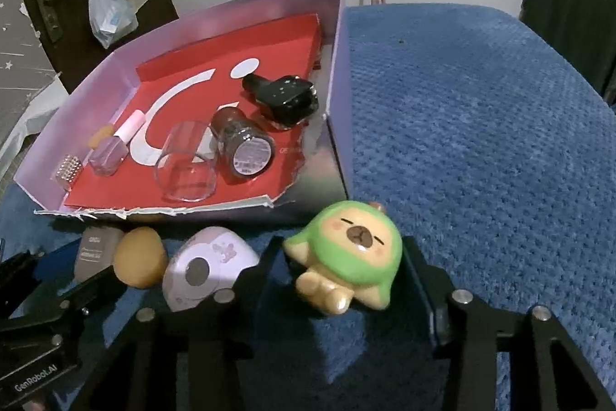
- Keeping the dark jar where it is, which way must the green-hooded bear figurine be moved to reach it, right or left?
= left
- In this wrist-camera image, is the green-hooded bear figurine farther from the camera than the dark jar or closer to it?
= closer
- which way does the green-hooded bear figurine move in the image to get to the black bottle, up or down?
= up
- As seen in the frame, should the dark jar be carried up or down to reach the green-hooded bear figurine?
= down
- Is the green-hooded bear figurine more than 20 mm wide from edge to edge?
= Yes.
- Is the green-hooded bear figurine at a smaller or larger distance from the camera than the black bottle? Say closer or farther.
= closer
